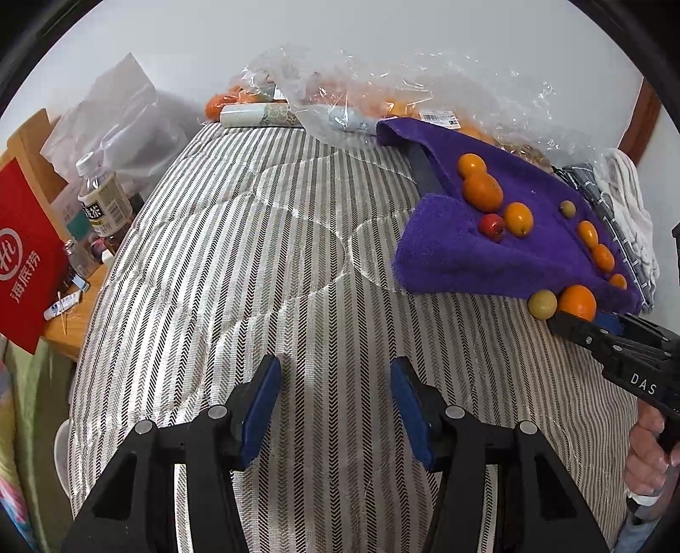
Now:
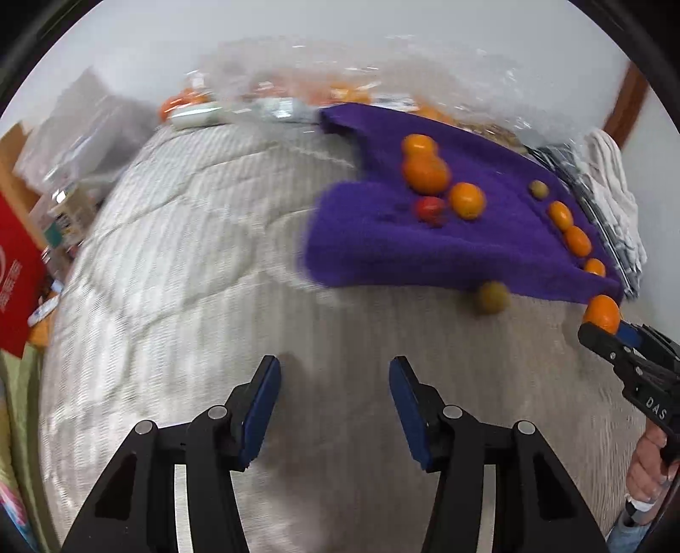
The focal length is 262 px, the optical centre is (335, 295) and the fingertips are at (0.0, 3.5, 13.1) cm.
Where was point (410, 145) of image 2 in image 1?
[467, 164]
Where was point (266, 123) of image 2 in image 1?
[326, 130]
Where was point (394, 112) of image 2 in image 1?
[446, 130]
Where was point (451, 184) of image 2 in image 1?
[505, 203]
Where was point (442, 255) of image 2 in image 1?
[513, 266]
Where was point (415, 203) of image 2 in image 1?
[479, 219]
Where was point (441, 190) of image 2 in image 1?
[497, 208]
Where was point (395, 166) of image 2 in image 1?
[457, 183]
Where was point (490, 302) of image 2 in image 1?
[542, 311]
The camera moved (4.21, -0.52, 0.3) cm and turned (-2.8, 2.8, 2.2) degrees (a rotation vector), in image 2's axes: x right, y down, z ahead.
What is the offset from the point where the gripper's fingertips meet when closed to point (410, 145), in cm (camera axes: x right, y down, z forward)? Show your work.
Match in image 1: (467, 164)
Lens distortion: too large to triangulate
Depth ≈ 21.2 cm
Right of the camera ≈ 7.1 cm
Down from the camera ≈ -14.2 cm
From the fingertips = (right, down, depth) − fingertips = (7.1, -14.2, 21.2) − (0.0, 3.5, 13.1) = (7.1, -17.7, 8.1) cm
Is that point where the fingertips would close? no
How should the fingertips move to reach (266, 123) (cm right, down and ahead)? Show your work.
Match in image 1: (326, 130)
Lens distortion: too large to triangulate
Depth ≈ 23.3 cm
Right of the camera ≈ -7.6 cm
Down from the camera ≈ -18.7 cm
From the fingertips = (right, down, depth) − fingertips = (-7.6, -18.7, 23.3) − (0.0, 3.5, 13.1) = (-7.6, -22.2, 10.2) cm
Is that point where the fingertips would close? no
